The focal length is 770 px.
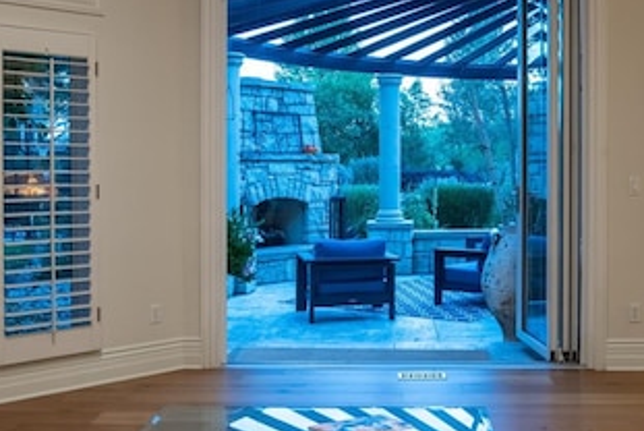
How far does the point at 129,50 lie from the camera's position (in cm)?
490

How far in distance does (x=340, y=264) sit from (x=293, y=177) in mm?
5585

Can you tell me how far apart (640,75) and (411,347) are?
2683mm

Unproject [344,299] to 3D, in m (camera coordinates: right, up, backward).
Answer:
(0.23, -0.79, -7.37)

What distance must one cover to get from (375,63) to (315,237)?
166 inches

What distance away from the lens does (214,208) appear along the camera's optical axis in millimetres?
5133

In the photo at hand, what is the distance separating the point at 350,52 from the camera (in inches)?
383

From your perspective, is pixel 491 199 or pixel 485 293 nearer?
pixel 485 293

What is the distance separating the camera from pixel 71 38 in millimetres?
4663

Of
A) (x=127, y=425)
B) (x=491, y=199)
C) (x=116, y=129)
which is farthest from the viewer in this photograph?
(x=491, y=199)

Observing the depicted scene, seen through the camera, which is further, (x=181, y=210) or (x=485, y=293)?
(x=485, y=293)

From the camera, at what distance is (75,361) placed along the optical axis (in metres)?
4.84

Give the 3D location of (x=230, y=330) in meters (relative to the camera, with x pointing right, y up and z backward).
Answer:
(-0.80, -1.03, -7.16)

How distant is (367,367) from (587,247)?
64.5 inches

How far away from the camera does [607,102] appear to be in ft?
15.7

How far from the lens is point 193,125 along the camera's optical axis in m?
5.10

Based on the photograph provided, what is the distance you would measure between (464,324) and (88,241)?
12.3ft

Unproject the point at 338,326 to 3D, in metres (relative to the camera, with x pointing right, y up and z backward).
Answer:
(0.17, -1.03, -7.31)

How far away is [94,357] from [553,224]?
3.05 meters

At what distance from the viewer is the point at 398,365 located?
519 centimetres

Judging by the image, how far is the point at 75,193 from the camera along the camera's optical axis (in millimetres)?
4743

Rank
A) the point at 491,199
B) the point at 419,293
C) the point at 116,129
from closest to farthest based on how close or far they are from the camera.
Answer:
the point at 116,129 < the point at 419,293 < the point at 491,199

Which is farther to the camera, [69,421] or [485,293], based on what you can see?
[485,293]
